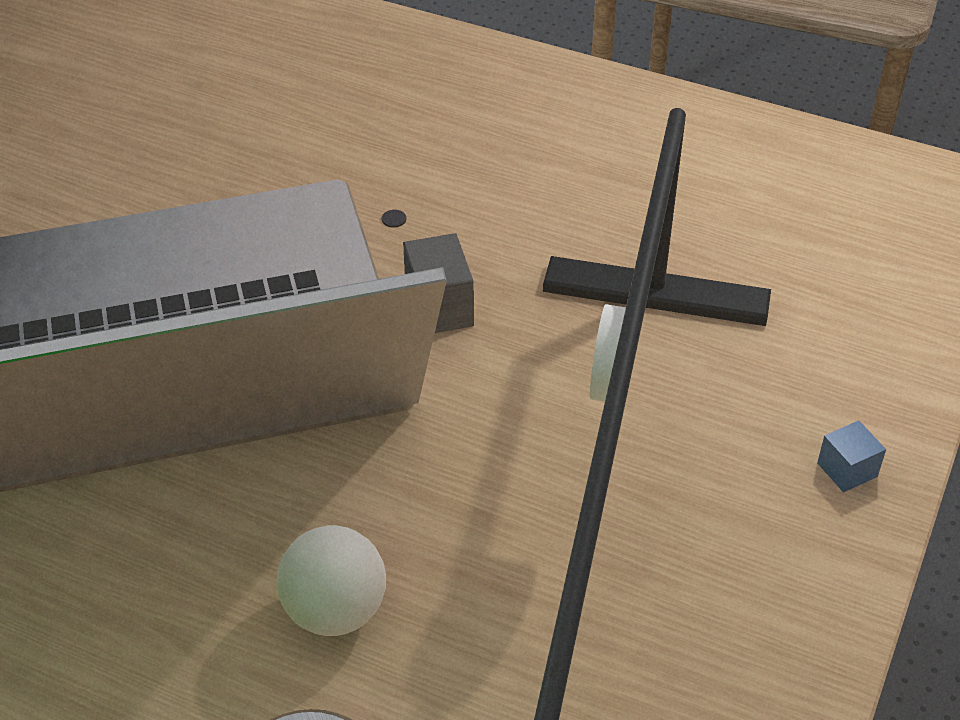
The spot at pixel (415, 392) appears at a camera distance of 95cm.
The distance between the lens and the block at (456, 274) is 101cm.
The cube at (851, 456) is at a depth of 92cm.
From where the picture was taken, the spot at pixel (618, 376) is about 78cm away.
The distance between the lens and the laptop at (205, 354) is 79cm.
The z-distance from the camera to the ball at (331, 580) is 82cm.
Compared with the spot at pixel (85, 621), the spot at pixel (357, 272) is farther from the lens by 19cm.
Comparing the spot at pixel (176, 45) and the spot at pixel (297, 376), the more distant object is the spot at pixel (176, 45).
